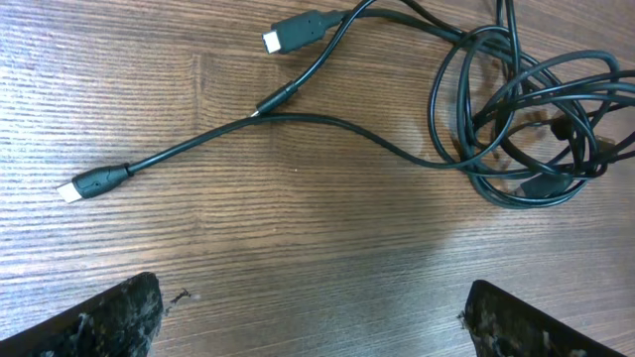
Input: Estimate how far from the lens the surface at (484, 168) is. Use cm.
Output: 20.9
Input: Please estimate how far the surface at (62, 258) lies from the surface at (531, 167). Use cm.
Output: 24.5
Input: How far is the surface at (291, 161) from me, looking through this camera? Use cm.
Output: 16.7
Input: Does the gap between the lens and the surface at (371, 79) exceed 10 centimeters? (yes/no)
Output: Yes.
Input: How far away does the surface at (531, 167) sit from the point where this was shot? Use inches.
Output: 7.5
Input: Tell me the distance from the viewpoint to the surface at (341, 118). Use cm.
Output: 17.6
